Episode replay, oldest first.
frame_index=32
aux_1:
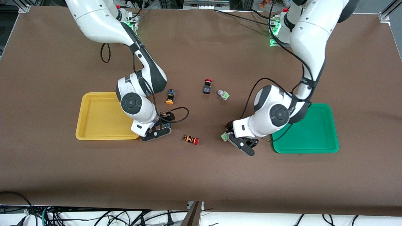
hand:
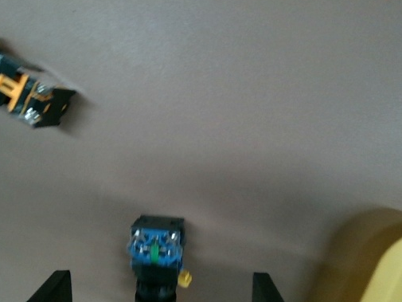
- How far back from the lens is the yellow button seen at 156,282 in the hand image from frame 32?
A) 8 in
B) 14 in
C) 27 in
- A
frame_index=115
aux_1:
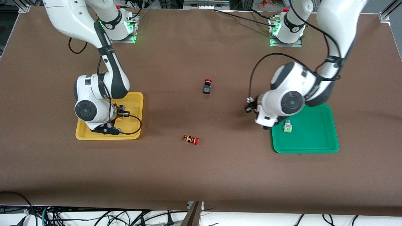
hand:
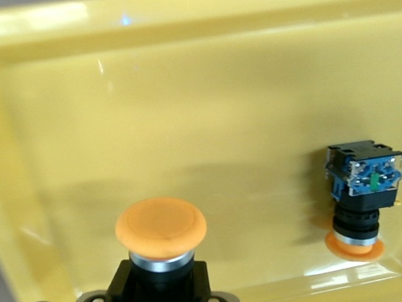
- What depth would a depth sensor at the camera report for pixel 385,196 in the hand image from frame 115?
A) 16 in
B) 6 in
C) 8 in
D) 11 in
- C
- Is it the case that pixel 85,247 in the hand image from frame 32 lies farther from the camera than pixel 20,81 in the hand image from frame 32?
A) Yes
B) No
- A
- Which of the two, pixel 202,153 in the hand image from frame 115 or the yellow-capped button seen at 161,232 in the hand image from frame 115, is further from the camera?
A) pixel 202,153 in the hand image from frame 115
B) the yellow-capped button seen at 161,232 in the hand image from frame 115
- A
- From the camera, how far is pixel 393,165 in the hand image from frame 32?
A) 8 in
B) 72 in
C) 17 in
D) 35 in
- A
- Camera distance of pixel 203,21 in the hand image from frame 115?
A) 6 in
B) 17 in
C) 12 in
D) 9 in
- A
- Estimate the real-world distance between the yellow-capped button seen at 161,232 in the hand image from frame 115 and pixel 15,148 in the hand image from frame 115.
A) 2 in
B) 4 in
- B
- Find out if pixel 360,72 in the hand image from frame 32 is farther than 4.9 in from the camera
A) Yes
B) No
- A
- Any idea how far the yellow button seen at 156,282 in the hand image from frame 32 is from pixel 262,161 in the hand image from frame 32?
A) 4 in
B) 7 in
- A
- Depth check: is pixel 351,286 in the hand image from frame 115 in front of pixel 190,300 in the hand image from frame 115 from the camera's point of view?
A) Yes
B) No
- B
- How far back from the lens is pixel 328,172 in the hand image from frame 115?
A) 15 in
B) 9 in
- B
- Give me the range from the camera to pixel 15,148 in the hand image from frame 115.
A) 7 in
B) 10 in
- A
